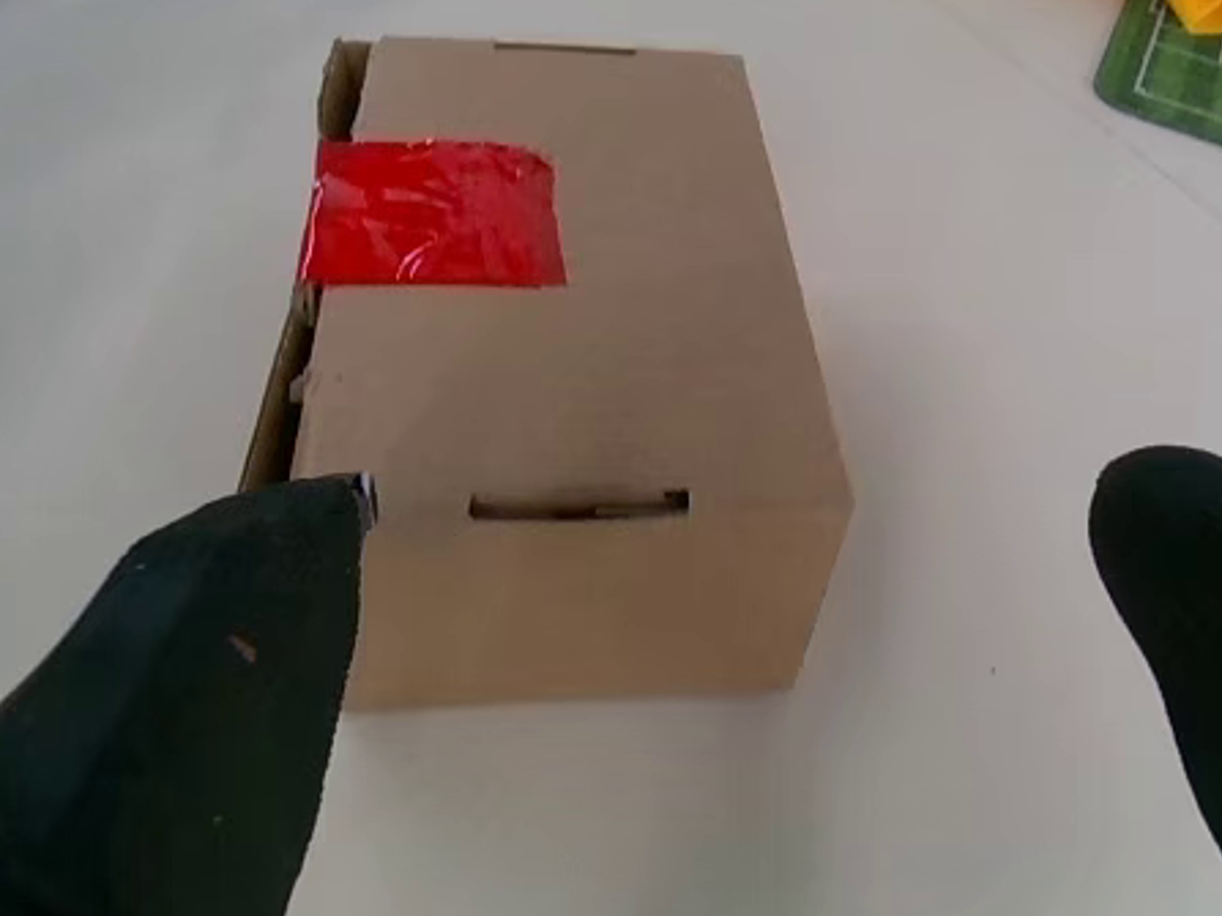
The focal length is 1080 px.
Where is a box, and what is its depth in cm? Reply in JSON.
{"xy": [602, 455], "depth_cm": 16.6}
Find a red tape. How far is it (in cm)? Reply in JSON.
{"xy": [438, 209], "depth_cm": 20.1}
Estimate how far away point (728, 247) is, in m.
0.20
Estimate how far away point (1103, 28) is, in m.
0.44
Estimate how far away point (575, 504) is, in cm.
15.9
